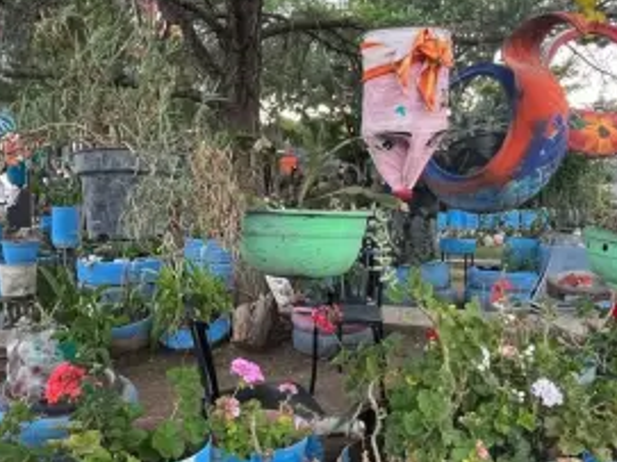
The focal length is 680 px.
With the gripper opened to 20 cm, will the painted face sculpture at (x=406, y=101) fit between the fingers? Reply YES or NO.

YES.

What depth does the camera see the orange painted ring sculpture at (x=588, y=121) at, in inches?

61.8 in.

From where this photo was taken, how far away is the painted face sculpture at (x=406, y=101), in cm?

117.2 cm.

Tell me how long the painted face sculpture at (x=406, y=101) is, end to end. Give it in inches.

11.6 in.

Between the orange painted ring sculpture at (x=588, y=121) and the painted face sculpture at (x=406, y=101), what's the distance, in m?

0.659 m.

